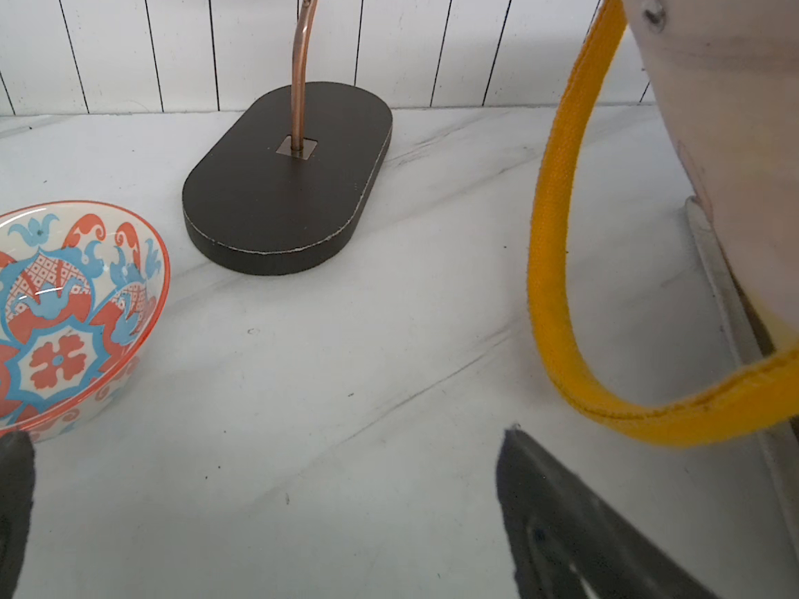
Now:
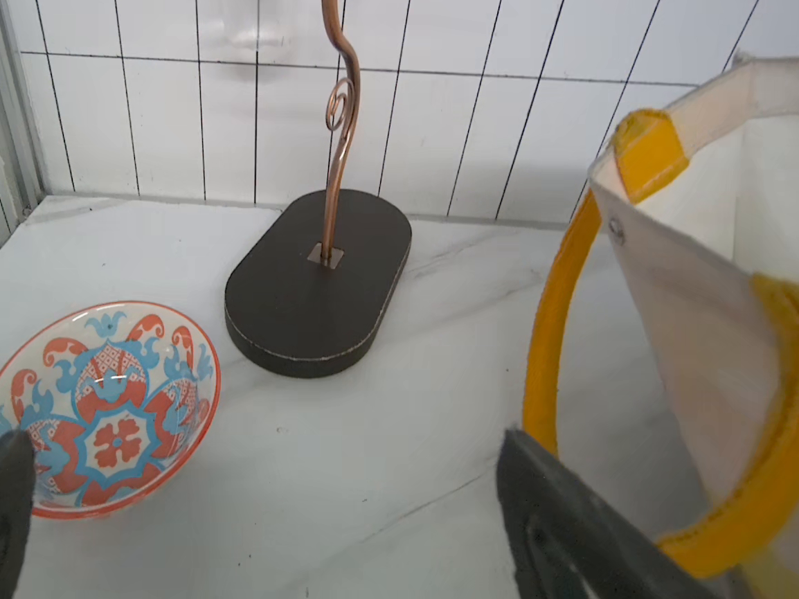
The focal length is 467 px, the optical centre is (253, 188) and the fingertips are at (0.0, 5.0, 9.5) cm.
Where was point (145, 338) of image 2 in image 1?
[85, 243]
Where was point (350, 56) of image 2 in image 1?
out of view
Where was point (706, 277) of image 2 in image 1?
out of view
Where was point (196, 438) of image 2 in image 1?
[140, 338]
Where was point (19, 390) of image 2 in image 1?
out of view
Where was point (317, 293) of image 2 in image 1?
[288, 184]
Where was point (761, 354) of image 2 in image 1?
out of view
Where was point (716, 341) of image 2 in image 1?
out of view
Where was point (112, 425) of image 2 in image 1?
[52, 343]
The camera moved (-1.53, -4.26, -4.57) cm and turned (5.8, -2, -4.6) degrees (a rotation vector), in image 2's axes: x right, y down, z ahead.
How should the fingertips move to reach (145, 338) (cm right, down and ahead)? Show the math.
Match in image 1: (85, 243)
Lens distortion: small, but non-square pixels can throw off triangulation
Depth ≈ 28.7 cm
Right of the camera ≈ -6.7 cm
Down from the camera ≈ 8.7 cm
From the fingertips = (right, down, depth) - fingertips = (-6.7, 8.7, 28.7) - (0.0, 5.0, 9.5) = (-6.7, 3.7, 19.2) cm
Between the fingers? no
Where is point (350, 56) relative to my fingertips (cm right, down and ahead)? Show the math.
Match in image 1: out of view, so can't triangulate
Depth ≈ 31.1 cm
Right of the camera ≈ 6.4 cm
Down from the camera ≈ -8.2 cm
From the fingertips = (right, down, depth) - fingertips = (6.4, -8.2, 31.1) - (0.0, 5.0, 9.5) = (6.4, -13.2, 21.6) cm
Between the fingers? no
